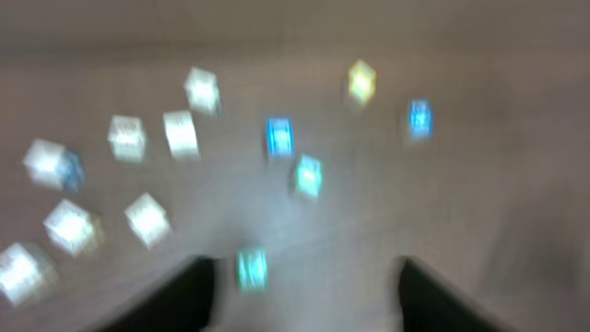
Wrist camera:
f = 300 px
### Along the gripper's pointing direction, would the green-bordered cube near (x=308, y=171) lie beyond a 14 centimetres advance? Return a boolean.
true

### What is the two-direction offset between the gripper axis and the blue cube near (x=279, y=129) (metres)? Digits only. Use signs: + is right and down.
(-0.020, 0.043)

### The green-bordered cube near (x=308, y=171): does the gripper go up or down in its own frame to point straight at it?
down

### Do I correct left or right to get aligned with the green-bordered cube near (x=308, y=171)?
right

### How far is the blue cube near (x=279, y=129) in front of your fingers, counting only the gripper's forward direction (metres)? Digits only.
0.263

